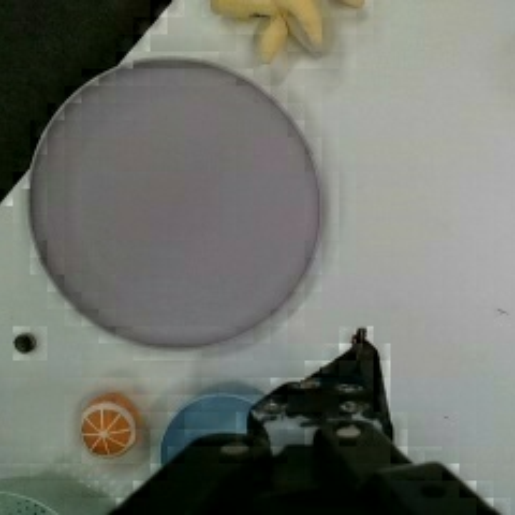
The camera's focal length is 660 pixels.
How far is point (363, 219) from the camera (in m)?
0.537
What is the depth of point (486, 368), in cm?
54.8
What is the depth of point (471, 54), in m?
0.541
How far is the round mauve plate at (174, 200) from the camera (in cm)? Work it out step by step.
True size ≈ 22.1 cm
Edges: (31, 203), (320, 203)
Size in the image = 320 - 31 = 289 px
Distance = focal length × true size / size in the image = 660 × 22.1 / 289 = 50.5 cm
